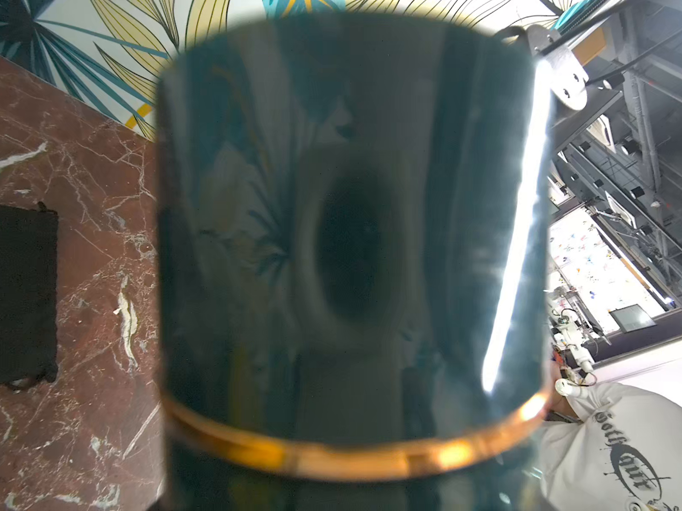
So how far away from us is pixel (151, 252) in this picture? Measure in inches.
19.0
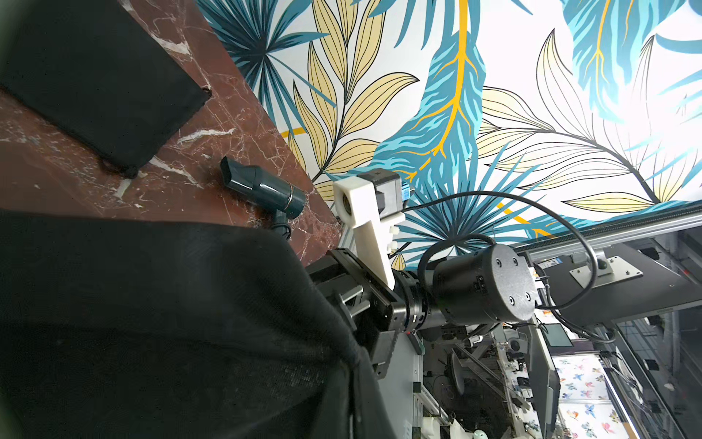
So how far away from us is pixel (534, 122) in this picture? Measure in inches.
20.8
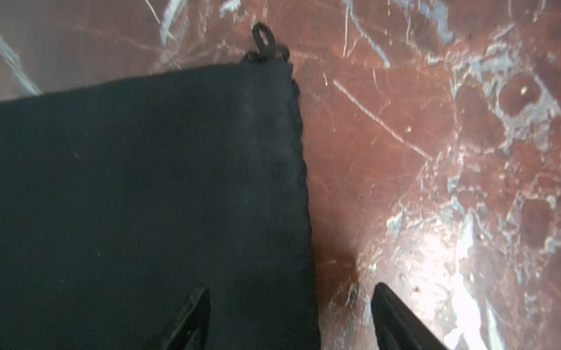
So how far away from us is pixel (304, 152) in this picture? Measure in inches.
4.6
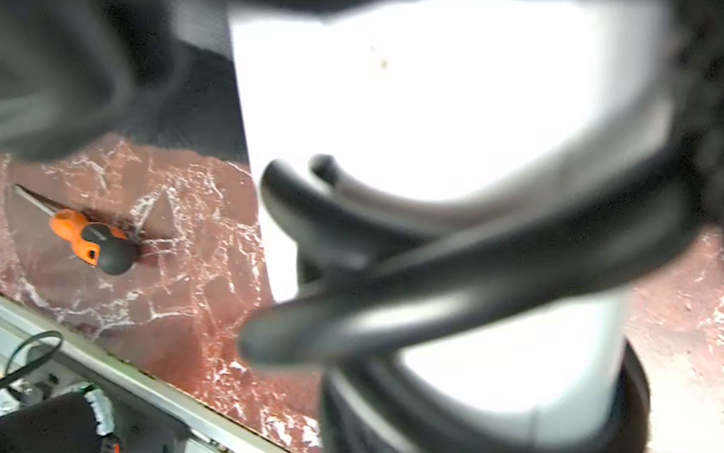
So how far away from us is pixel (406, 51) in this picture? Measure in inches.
1.9
